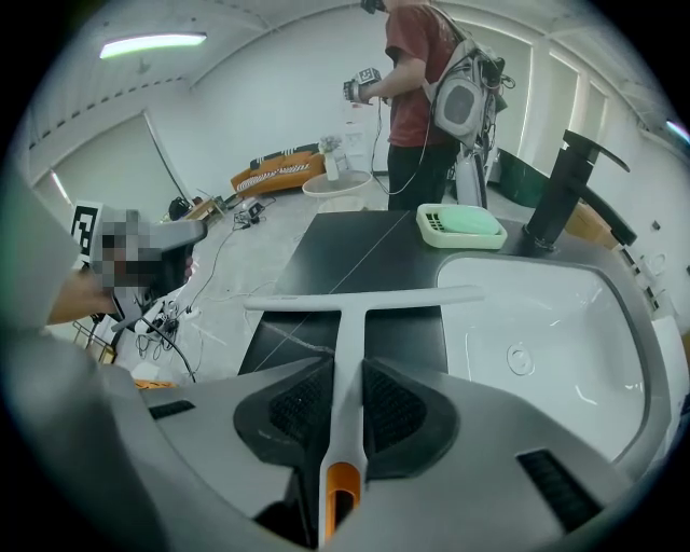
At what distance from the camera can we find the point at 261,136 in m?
2.21

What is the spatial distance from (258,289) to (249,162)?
307.4 cm

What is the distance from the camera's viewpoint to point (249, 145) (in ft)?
7.71

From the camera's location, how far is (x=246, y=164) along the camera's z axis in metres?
2.68

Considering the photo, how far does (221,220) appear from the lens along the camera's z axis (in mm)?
2433

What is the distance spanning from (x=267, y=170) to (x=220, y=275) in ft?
7.00

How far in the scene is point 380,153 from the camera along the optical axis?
2.23 m

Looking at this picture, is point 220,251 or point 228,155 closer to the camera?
point 220,251

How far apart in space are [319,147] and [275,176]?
5.398ft

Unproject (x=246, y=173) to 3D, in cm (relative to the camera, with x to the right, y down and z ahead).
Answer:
(-197.5, -200.8, 253.9)

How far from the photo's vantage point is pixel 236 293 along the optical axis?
4.315 ft

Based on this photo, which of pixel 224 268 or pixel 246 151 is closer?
pixel 224 268

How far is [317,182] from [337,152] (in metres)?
1.26

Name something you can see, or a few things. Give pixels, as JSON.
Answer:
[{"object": "green soap dish", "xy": [463, 224]}, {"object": "black faucet", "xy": [560, 193]}, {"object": "squeegee", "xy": [348, 334]}]

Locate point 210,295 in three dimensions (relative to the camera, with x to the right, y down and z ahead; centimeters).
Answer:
(-138.0, 19.9, 134.3)

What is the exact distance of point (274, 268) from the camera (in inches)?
56.88

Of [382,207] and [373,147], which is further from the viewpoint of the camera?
[373,147]

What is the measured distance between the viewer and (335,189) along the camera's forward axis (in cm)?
136.4
